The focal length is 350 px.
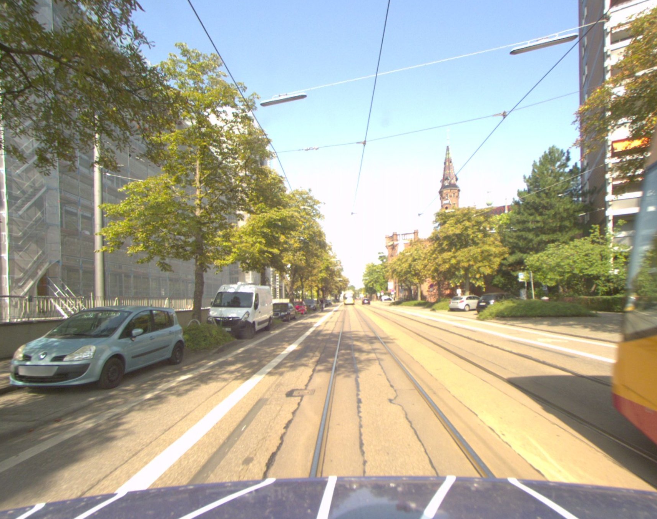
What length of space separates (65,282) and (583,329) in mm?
26948

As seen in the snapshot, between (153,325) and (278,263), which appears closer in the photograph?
(153,325)

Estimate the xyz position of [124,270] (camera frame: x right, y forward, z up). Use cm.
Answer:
(-1528, 2652, -93)

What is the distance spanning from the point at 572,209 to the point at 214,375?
32.4 m

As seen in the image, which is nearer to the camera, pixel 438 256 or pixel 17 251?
pixel 17 251

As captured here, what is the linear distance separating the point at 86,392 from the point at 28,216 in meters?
16.7

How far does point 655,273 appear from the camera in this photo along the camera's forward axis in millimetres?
24660

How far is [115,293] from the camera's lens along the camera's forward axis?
25.3 metres

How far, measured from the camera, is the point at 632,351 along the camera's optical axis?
925cm

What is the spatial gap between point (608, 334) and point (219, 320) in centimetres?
1405

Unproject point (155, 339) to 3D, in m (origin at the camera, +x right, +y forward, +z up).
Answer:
(-4.10, 8.18, -1.92)

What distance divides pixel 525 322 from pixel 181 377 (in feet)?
56.2

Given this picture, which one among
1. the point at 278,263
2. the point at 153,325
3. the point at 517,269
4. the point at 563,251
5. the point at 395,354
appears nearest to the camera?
the point at 153,325

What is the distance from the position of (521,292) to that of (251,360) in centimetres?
3181

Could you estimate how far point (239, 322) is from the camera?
14516 mm

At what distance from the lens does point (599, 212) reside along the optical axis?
29953 mm

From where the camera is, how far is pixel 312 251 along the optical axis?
36.0m

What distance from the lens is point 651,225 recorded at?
87.0ft

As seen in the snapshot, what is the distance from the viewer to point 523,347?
10054mm

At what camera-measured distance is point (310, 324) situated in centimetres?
2192

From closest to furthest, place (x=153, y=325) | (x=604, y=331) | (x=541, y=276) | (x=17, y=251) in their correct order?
1. (x=153, y=325)
2. (x=604, y=331)
3. (x=17, y=251)
4. (x=541, y=276)

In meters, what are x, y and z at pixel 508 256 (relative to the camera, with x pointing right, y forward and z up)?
(17.61, 34.22, 0.20)

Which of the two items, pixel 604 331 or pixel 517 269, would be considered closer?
pixel 604 331
